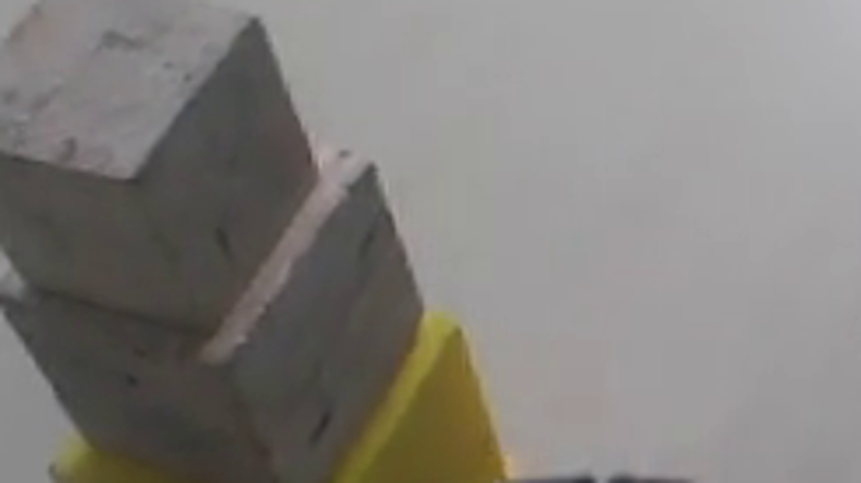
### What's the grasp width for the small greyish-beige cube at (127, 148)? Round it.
0.05 m

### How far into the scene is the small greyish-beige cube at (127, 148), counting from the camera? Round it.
0.26 m

